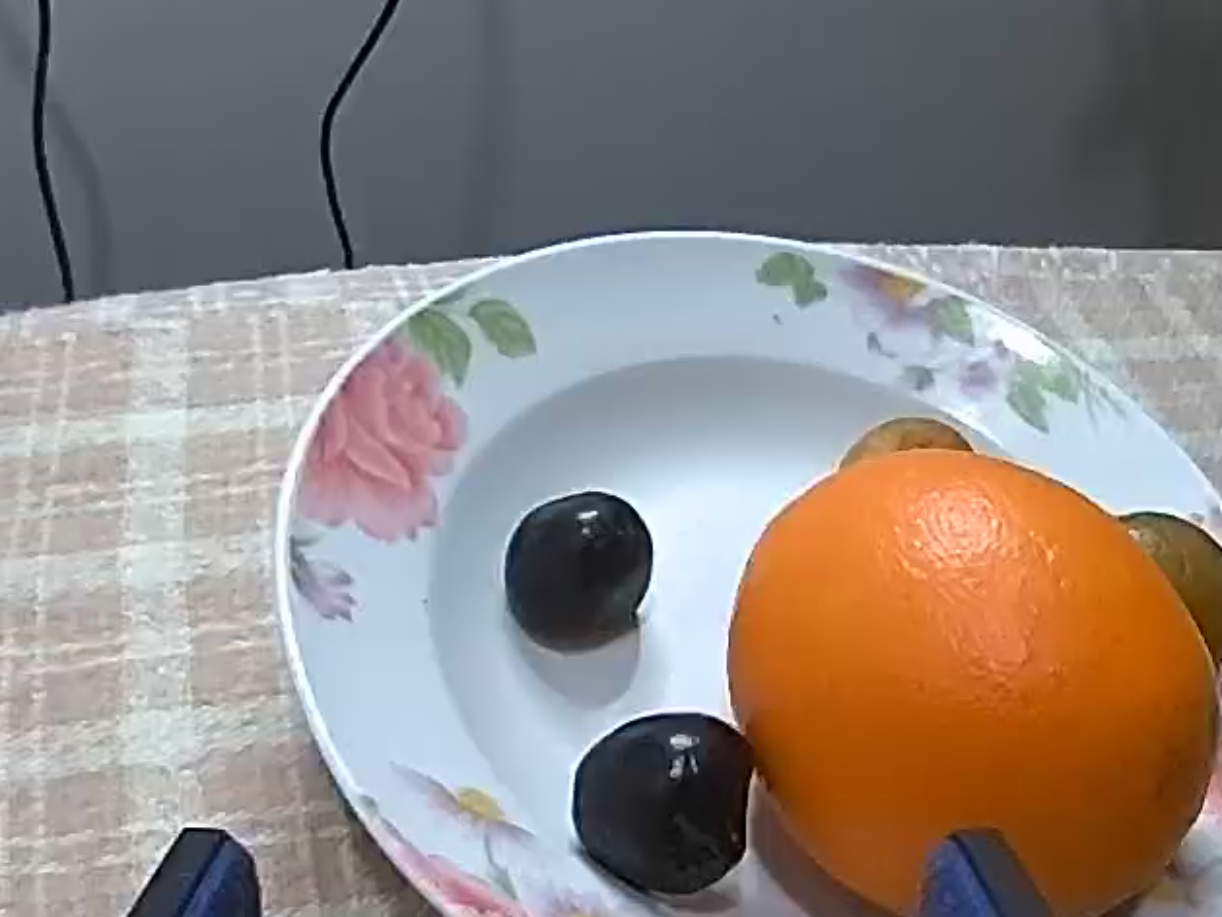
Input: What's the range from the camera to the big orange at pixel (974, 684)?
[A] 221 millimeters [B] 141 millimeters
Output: [B]
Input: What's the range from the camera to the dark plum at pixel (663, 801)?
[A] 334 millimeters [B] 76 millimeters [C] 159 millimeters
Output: [C]
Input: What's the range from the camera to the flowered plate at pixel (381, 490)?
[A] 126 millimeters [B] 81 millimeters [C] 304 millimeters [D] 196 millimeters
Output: [D]
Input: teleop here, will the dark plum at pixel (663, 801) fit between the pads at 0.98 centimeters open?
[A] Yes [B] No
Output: [B]
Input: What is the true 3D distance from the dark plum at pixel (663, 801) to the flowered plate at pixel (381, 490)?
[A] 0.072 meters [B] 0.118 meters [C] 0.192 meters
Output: [A]
